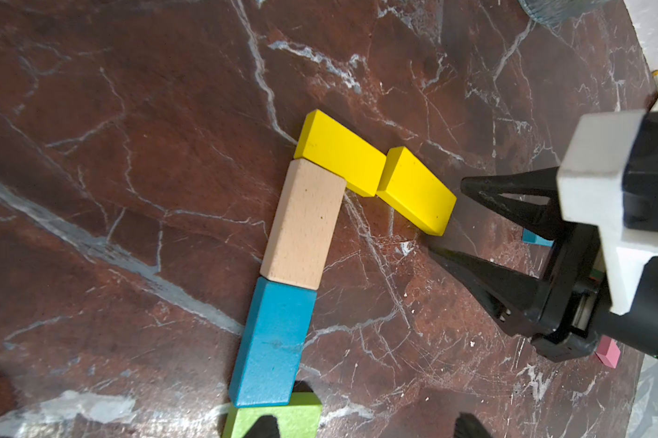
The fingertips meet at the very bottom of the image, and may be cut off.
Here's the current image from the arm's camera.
The tan block at (x=304, y=227) lies roughly 97 mm from the fingertips.
The teal block at (x=272, y=343) lies roughly 81 mm from the fingertips.
